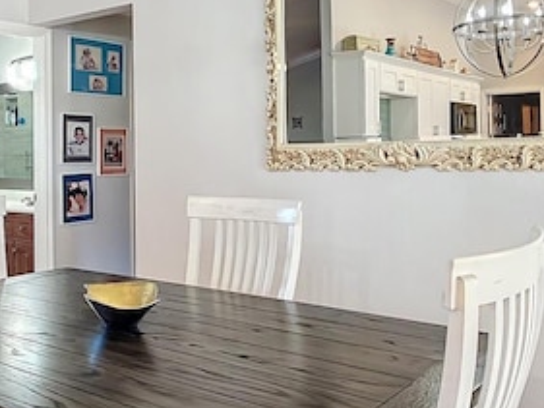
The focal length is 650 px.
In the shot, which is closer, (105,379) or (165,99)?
(105,379)

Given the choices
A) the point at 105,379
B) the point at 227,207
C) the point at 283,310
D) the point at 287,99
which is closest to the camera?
the point at 105,379

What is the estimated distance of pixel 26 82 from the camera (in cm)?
480

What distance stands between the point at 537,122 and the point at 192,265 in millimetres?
1387

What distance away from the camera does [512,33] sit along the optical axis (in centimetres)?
246

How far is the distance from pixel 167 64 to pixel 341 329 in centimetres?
213

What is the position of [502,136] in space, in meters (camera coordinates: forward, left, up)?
(2.51, -0.87, 0.26)

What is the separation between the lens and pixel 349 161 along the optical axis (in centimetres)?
289

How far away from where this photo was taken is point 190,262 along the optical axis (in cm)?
249

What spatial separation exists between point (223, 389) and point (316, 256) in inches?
66.4

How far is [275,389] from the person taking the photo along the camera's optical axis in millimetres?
1368

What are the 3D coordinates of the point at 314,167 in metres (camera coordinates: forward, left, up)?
(2.99, -0.19, 0.17)

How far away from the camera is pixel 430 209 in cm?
270

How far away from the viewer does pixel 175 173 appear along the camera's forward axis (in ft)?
11.4

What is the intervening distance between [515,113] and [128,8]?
2.28 metres

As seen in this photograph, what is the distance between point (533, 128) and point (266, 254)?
110 cm

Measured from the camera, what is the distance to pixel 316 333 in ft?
5.73

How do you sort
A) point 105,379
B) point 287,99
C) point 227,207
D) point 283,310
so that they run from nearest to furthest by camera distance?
point 105,379 < point 283,310 < point 227,207 < point 287,99

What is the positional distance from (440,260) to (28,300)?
5.23 feet

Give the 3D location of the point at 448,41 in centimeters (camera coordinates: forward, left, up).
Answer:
(259, -70, 65)

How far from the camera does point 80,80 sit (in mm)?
4621

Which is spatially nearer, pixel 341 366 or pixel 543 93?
pixel 341 366

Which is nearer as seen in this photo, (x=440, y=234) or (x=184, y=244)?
(x=440, y=234)
